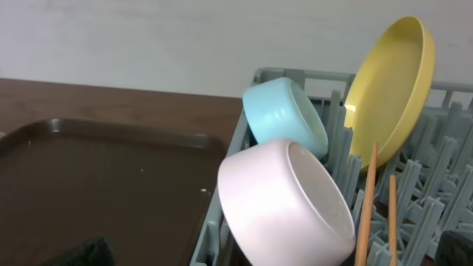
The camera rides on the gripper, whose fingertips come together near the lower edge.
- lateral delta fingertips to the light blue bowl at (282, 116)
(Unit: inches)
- 0.5 in right
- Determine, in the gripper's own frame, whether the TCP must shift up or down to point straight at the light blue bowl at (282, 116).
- down
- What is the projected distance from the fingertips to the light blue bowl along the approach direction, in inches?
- 9.0 in
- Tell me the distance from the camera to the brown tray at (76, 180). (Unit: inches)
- 14.9 in
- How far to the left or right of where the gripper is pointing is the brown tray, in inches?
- 8.8 in left
